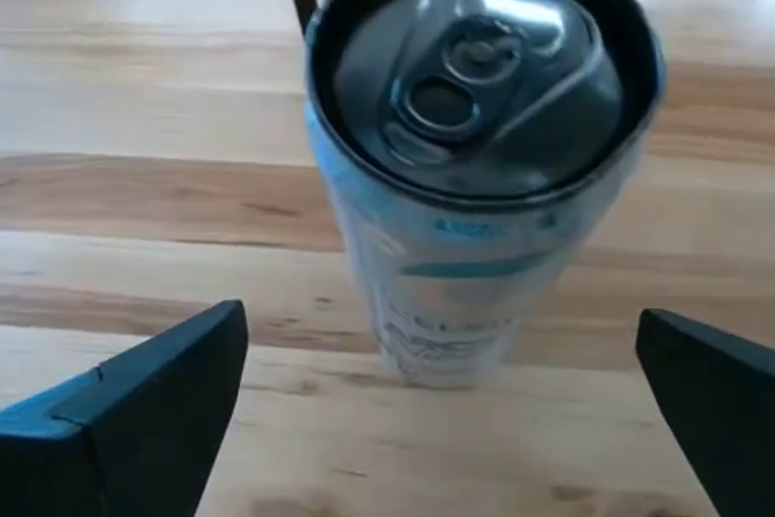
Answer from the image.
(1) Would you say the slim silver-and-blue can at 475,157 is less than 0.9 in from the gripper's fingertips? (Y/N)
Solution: N
